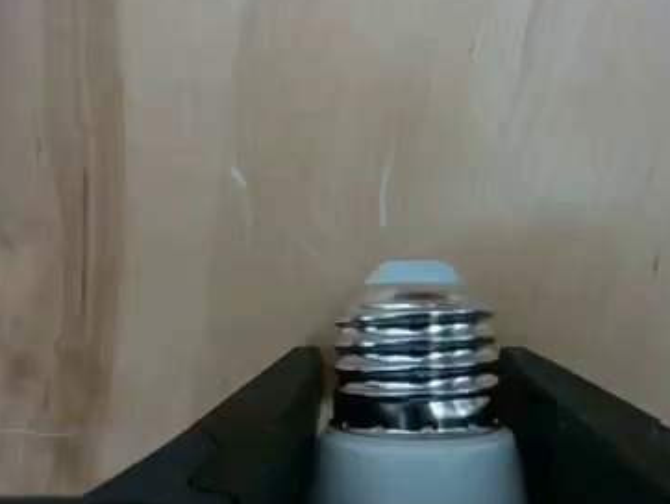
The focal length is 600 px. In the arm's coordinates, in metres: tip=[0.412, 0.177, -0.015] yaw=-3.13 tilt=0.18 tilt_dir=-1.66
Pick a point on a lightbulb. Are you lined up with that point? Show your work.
Lightbulb: at (409, 415)
Going straight down, the gripper lands at: (410, 373)
Error right in the image: about -0.003 m
Error up in the image: about 0.003 m
Image right, in the arm's axes = (cos(yaw), sin(yaw)) = (cos(-3.13), sin(-3.13)) = (-1.000, -0.012)
Image up, in the arm's axes = (-sin(yaw), cos(yaw)) = (0.012, -1.000)
Move = error right * image right + error up * image up = -0.003 * (-1.000, -0.012) + 0.003 * (0.012, -1.000) = (0.003, -0.003) m
Goal = tip + move = (0.412, 0.177) + (0.003, -0.003) = (0.415, 0.174) m
Length of the move = sqrt(0.003^2 + (-0.003)^2) = 0.004 m
Lined up (within 0.02 m)? 0.004 < 0.02, so yes
